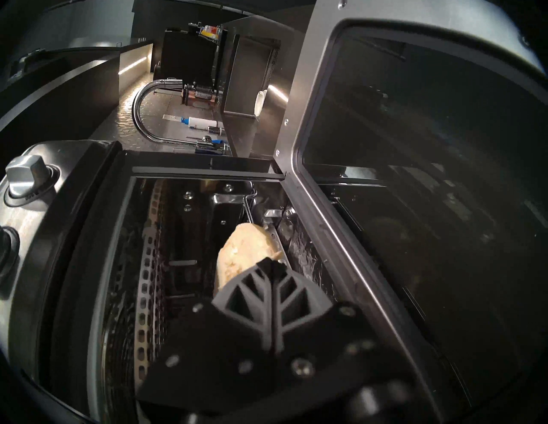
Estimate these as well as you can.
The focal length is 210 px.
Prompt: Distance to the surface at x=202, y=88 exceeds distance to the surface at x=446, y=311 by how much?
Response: 1.019 m

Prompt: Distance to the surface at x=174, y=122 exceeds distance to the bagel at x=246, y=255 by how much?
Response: 0.961 m

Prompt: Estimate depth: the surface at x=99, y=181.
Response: 0.150 m

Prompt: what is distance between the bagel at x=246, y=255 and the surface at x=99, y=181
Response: 0.135 m

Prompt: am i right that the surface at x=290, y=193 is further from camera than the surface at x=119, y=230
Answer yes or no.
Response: Yes

